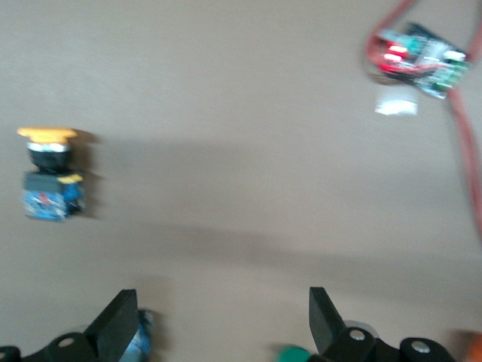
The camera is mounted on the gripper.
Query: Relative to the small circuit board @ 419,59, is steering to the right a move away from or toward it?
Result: toward
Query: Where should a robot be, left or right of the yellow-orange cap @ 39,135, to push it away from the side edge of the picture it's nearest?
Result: left
